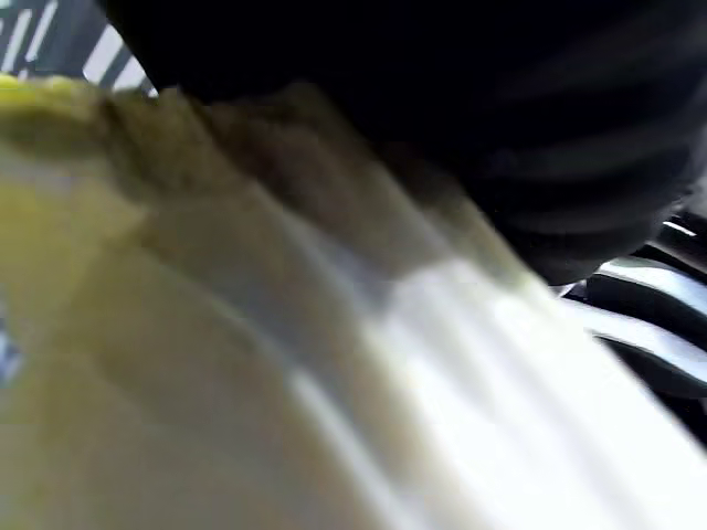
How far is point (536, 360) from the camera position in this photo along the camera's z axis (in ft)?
0.280

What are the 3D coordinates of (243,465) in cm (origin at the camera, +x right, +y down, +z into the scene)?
(-2.8, 4.5, 8.0)

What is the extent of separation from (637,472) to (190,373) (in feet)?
0.390

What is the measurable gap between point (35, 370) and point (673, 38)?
0.166m

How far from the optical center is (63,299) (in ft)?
0.236

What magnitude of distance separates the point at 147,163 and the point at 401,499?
0.099 meters

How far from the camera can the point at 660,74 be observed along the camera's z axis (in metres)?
0.072

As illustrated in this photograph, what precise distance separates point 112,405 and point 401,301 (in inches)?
2.72

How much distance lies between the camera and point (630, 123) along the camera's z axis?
74 mm

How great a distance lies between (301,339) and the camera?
0.076m

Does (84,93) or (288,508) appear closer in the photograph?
(288,508)

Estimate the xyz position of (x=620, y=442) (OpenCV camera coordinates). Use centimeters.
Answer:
(6.2, 4.0, 8.0)

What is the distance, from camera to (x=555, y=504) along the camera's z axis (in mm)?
73

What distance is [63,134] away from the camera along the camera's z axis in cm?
8.6

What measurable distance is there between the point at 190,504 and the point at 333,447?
0.104 ft

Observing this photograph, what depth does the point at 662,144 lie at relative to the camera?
2.81 inches

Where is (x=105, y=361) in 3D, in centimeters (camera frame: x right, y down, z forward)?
(-5.7, 1.9, 7.4)

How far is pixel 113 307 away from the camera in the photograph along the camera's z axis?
0.249 feet

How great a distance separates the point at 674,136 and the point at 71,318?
0.138 meters
